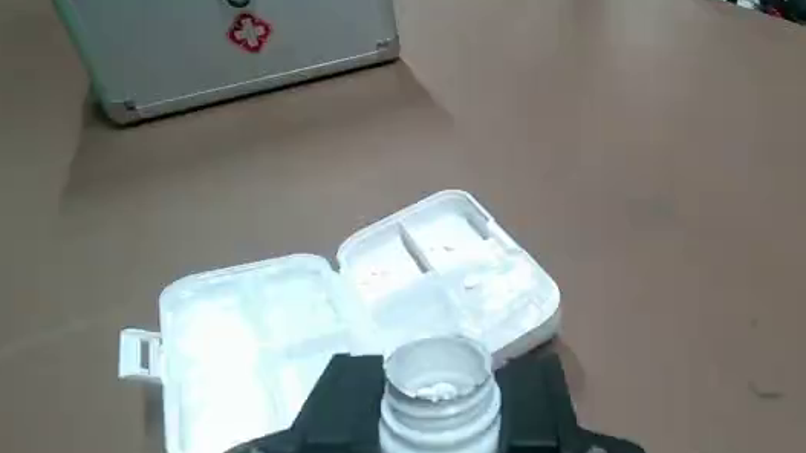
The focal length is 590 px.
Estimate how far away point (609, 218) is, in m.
0.324
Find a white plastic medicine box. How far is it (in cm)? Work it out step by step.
Pixel: (253, 332)
Opposite edges: (162, 385), (526, 254)
Span in the image = √((526 − 162)² + (385 − 254)²) = 387 px
Actual span ≈ 15.1 cm
Depth = focal length × actual span / span in the image = 590 × 15.1 / 387 = 23.0 cm
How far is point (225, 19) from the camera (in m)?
0.465
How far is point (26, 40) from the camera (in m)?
0.724
